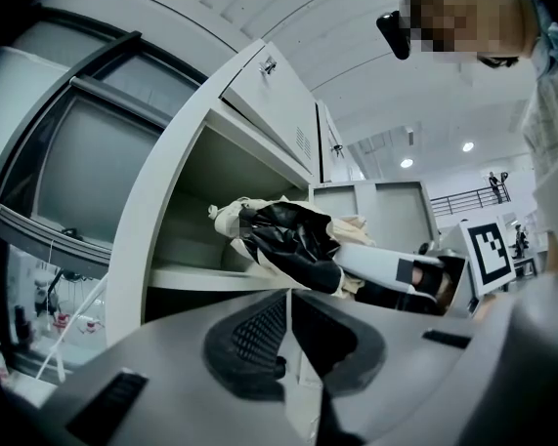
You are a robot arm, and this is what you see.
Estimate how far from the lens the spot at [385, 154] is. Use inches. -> 121.1
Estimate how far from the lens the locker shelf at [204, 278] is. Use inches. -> 6.9
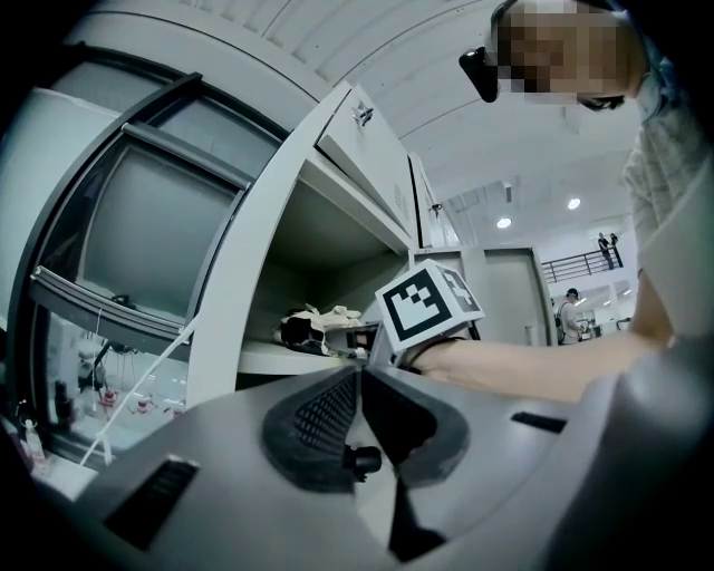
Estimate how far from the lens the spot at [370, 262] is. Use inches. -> 15.5
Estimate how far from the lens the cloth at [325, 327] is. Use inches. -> 9.4
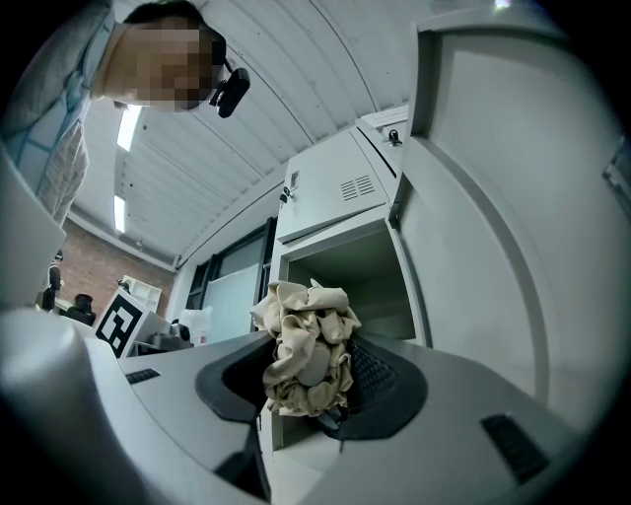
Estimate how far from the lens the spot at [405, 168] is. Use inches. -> 5.4
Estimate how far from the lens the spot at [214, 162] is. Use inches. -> 57.1
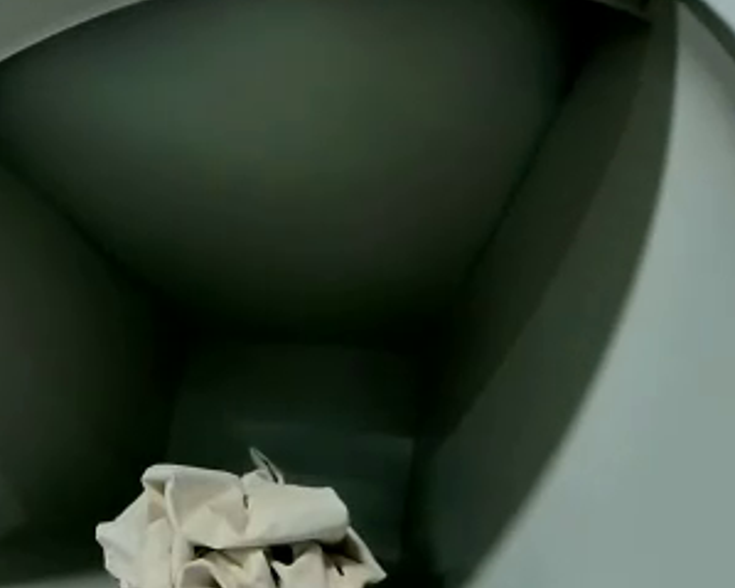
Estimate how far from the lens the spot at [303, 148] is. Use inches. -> 6.5
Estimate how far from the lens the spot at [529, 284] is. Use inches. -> 7.0
